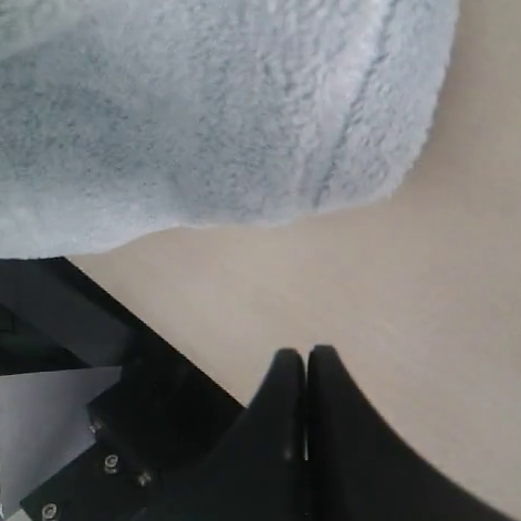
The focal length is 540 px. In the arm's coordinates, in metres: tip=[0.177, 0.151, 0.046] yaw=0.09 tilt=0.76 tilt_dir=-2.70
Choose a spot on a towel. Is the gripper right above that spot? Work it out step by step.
Towel: pixel (205, 111)
Going straight down, the gripper lands at: (430, 277)
Gap right in the image ≈ -0.048 m
Gap up in the image ≈ 0.047 m
Image right, in the arm's axes = (cos(yaw), sin(yaw)) = (cos(0.09), sin(0.09)) = (0.996, 0.090)
Image up, in the arm's axes = (-sin(yaw), cos(yaw)) = (-0.090, 0.996)
Move = gap right · image right + gap up · image up = -0.048 · (0.996, 0.090) + 0.047 · (-0.090, 0.996) = (-0.052, 0.042) m
New position = tip + move = (0.177, 0.151) + (-0.052, 0.042) = (0.125, 0.193) m
Length of the move = √((-0.052)² + 0.042²) = 0.067 m
Lined up (within 0.02 m)? 0.067 ≥ 0.02, so no
